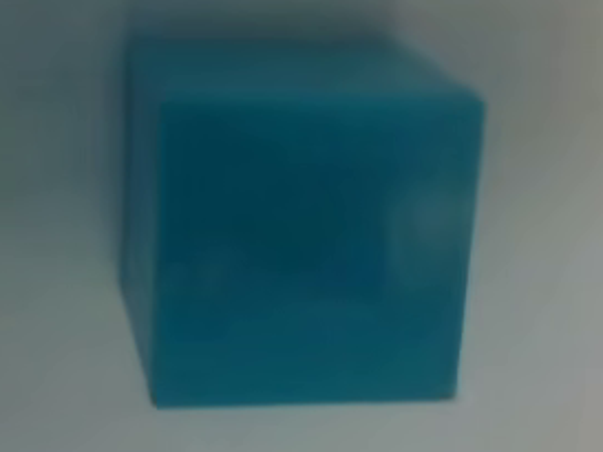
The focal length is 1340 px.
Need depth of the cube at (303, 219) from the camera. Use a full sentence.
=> The distance between the camera and the cube at (303, 219) comes out to 0.162 meters.
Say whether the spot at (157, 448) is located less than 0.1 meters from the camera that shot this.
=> No
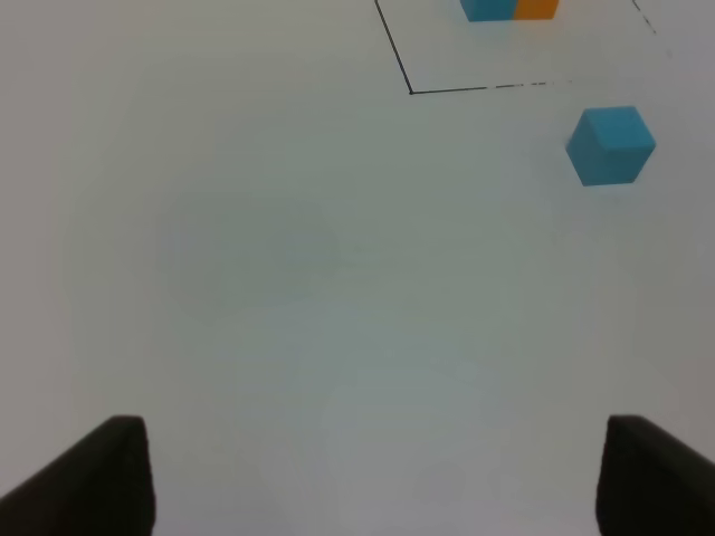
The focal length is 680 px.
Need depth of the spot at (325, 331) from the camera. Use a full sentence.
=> The distance between the camera and the spot at (325, 331) comes out to 0.389 meters.
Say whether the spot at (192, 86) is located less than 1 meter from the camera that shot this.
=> Yes
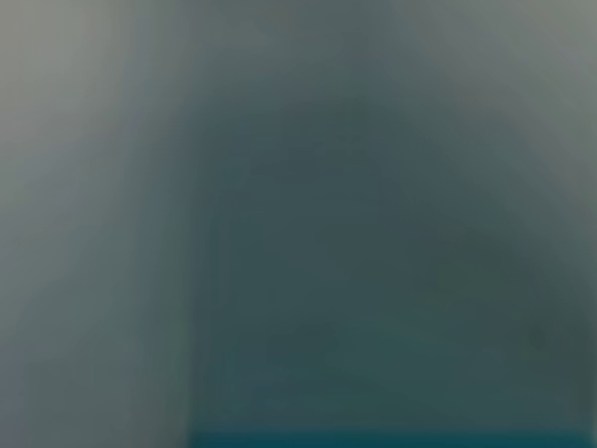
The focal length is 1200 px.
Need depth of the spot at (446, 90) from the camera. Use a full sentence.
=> The distance between the camera and the spot at (446, 90) comes out to 0.106 meters.
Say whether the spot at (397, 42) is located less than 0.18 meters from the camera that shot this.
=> Yes
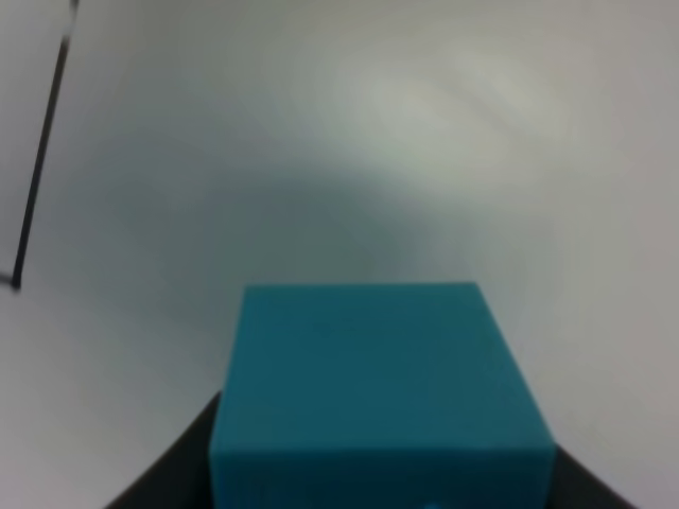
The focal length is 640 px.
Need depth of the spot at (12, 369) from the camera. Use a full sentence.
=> The distance between the camera and the spot at (12, 369) comes out to 0.187 meters.
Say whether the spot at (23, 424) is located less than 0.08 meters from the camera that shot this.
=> No
